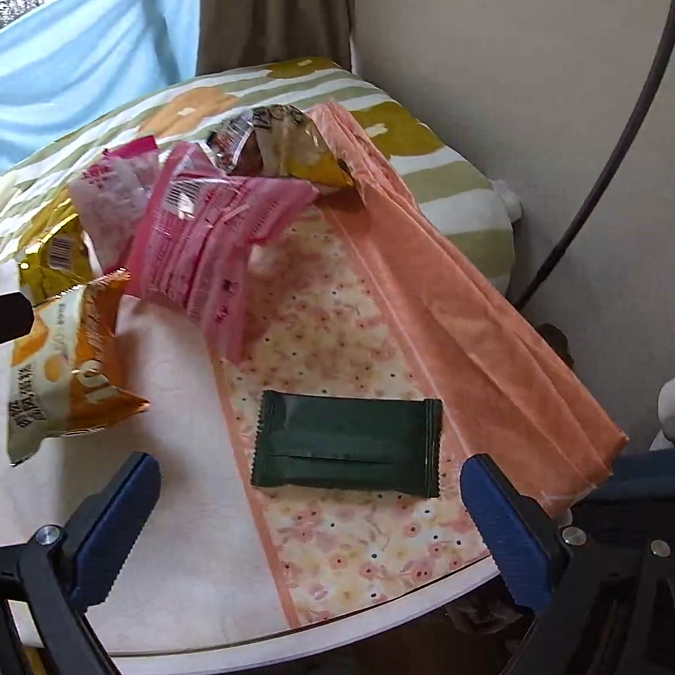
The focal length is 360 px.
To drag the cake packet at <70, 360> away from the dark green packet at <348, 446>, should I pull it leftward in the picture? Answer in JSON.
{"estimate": "yes"}
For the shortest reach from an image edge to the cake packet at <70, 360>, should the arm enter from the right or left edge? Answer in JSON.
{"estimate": "left"}
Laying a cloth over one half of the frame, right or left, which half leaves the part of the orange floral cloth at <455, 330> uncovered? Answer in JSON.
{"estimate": "left"}
